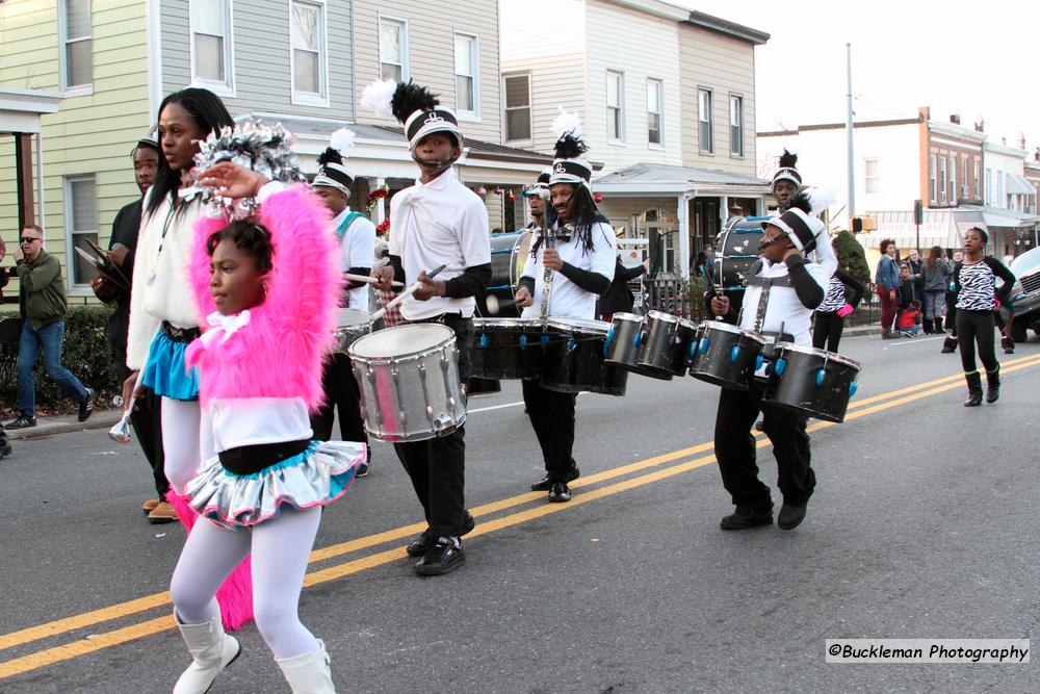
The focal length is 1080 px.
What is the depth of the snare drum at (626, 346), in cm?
603.1
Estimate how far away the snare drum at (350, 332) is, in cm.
625.0
